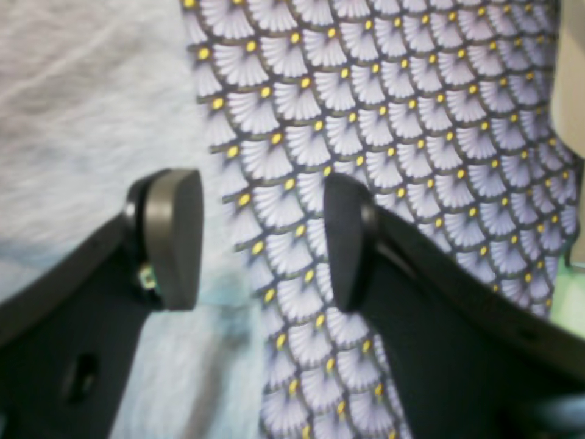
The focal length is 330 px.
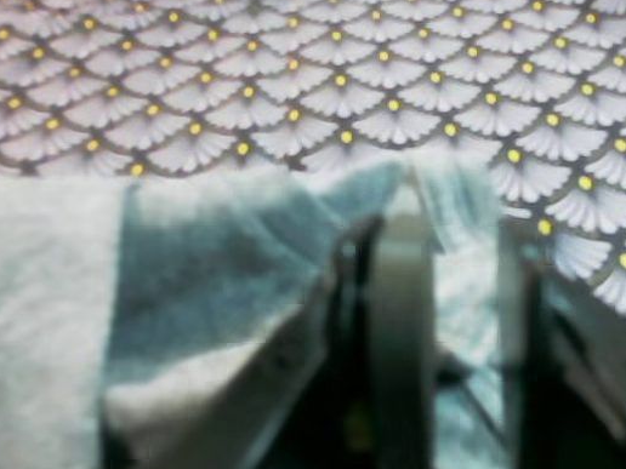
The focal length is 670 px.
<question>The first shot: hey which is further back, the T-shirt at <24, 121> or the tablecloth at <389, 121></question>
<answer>The tablecloth</answer>
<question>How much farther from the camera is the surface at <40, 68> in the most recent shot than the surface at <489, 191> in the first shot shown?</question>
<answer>6.0cm</answer>
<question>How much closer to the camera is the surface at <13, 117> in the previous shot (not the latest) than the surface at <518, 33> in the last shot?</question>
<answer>16.4cm</answer>
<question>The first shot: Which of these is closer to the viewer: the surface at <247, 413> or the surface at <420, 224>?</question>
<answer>The surface at <247, 413></answer>
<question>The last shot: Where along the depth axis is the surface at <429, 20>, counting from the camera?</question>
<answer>31.8cm</answer>
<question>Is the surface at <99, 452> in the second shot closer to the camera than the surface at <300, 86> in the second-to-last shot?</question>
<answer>Yes</answer>
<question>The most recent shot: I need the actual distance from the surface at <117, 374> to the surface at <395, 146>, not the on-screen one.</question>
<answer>13.1cm</answer>
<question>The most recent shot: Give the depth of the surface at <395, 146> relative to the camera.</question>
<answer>24.6cm</answer>
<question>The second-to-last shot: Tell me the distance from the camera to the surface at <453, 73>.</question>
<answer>26.3cm</answer>
